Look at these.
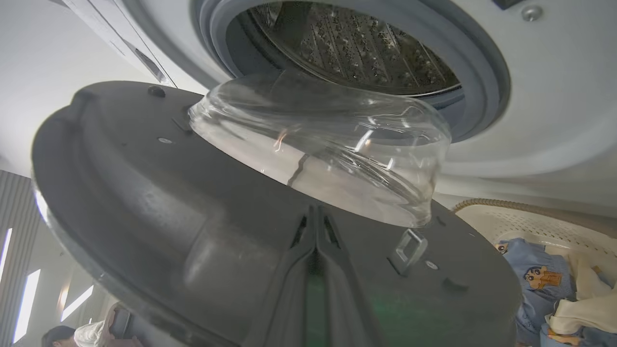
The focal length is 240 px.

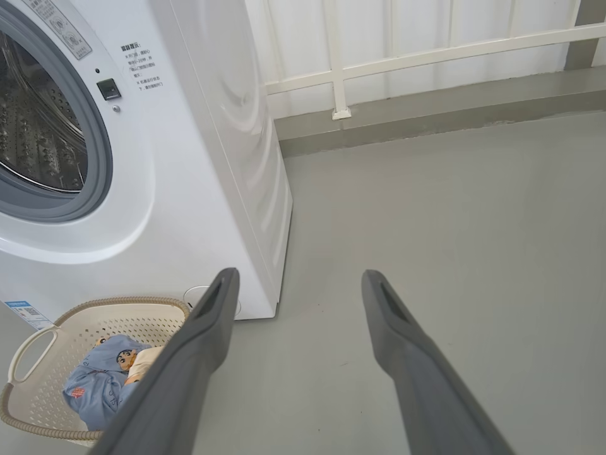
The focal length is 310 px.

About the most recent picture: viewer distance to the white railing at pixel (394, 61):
40.5 inches
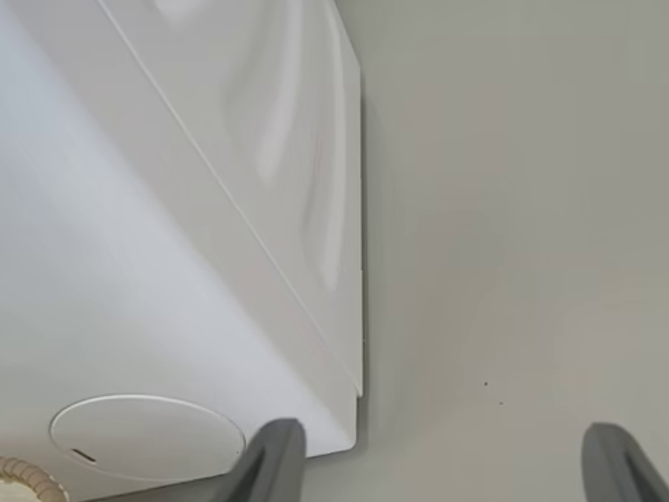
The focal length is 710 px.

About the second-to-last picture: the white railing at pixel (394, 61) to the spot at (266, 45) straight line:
16.7 inches
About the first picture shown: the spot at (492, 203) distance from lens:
14.9 inches
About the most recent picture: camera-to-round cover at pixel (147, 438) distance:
15.6 inches
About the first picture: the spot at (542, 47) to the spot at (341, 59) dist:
13.1 inches
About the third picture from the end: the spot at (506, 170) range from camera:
11.2 inches
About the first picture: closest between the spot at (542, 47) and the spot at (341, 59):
the spot at (542, 47)
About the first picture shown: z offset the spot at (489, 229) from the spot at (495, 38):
12.2 inches
